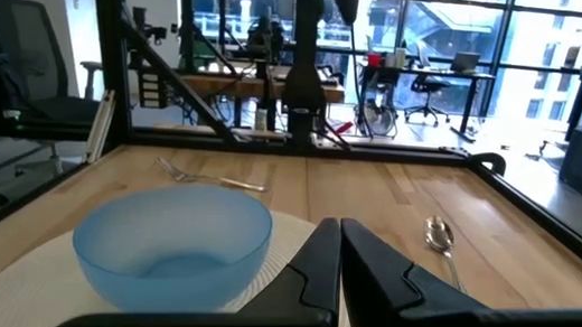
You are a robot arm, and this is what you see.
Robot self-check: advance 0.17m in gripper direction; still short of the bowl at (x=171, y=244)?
Yes.
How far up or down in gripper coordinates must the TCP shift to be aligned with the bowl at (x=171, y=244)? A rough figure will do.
The up/down offset of the bowl at (x=171, y=244) from the tool axis, in the gripper's frame, is 15cm down.
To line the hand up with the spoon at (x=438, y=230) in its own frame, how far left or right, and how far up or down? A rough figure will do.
The gripper should go 15cm to the right and 17cm down.
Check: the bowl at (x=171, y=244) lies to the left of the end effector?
Yes.
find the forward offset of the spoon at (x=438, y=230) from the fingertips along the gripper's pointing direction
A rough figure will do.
About 32cm, forward only.
